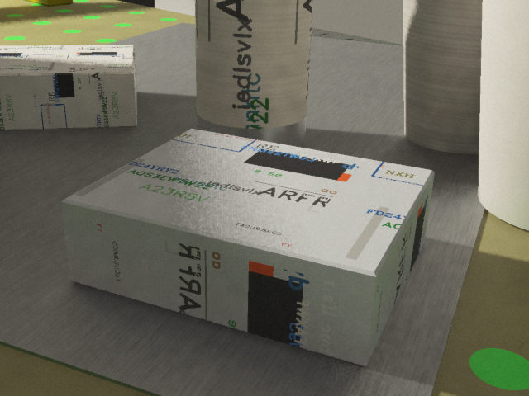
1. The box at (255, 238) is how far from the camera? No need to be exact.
169 millimetres.
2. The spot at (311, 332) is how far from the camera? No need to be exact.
169 millimetres.
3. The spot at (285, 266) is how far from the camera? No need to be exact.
164 millimetres.
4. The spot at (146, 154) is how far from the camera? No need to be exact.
222 millimetres.
